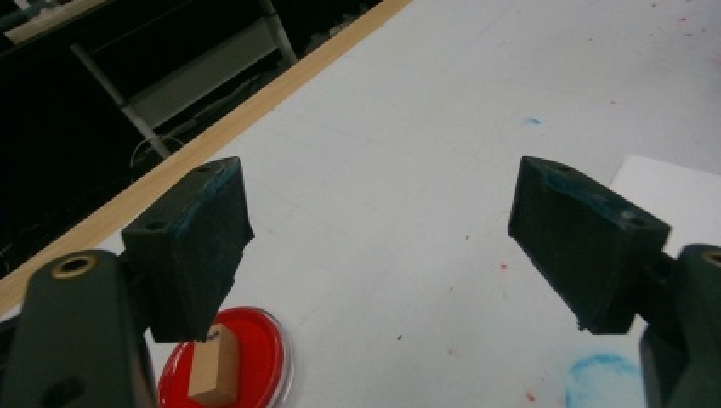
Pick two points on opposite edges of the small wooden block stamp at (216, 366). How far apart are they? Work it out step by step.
Actual size ≈ 2.5 cm
Edges: (193, 363), (238, 369)
Size in the image = √((238 - 193)² + (369 - 363)²) = 45 px
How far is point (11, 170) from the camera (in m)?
1.246
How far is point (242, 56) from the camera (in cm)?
164.0
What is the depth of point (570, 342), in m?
0.182
